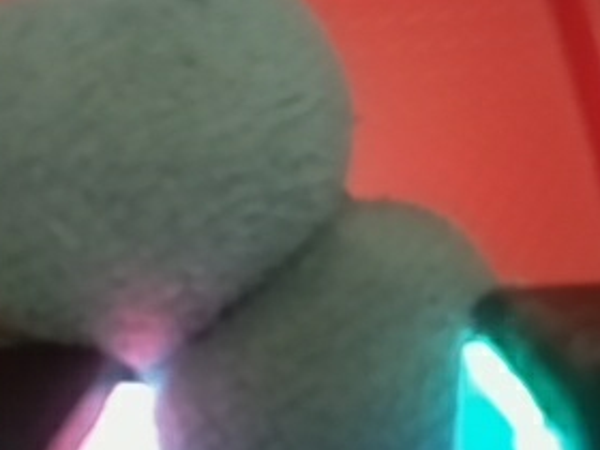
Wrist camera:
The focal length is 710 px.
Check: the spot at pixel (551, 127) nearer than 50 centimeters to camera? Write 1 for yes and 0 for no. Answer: 1
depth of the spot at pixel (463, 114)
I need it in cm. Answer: Approximately 25.4 centimeters.
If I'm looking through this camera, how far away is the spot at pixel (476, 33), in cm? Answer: 26.0 centimeters.
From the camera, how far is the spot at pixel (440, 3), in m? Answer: Roughly 0.259 meters.
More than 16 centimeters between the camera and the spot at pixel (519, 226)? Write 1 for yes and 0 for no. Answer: 1
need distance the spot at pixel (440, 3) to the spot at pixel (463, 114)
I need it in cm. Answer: They're about 4.4 centimeters apart.
